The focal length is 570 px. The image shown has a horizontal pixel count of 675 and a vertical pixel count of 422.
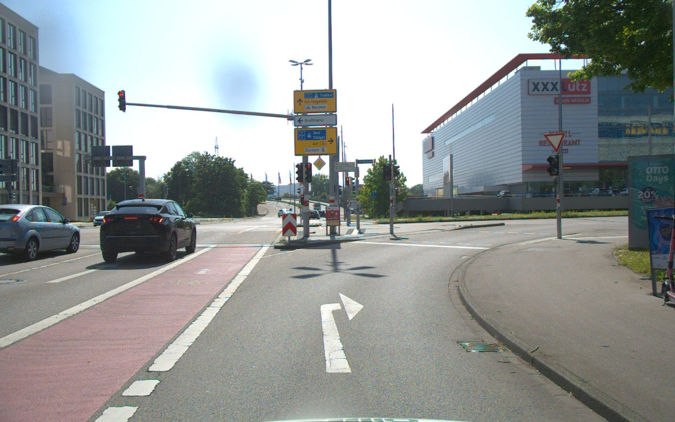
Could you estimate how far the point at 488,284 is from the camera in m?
10.4

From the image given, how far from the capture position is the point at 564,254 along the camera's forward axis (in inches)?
605

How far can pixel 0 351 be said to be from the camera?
6149mm

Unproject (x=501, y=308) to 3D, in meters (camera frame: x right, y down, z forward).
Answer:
(2.30, 1.39, 8.25)

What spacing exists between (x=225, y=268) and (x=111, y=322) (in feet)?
21.8

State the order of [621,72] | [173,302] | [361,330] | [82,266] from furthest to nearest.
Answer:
[621,72]
[82,266]
[173,302]
[361,330]

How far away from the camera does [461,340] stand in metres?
6.77

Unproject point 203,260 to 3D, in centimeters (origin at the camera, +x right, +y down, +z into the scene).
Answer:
(-399, 144, 1624)

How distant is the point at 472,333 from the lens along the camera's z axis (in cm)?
712

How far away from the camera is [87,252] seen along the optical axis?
62.7ft

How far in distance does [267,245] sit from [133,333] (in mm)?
14595

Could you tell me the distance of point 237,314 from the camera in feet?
27.3

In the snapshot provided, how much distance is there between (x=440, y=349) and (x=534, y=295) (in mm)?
3295

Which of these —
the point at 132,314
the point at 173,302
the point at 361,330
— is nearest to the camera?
the point at 361,330

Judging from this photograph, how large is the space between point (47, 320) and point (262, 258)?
9010 mm

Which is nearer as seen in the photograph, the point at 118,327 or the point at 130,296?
the point at 118,327

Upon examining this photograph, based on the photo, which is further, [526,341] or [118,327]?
[118,327]

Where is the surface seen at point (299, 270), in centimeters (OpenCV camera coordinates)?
(-107, 144, 1377)

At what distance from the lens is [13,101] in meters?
73.9

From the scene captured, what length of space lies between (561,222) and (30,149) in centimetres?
7242

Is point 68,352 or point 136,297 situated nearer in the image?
point 68,352

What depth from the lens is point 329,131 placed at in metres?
25.5

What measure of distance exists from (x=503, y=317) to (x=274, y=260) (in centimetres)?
942
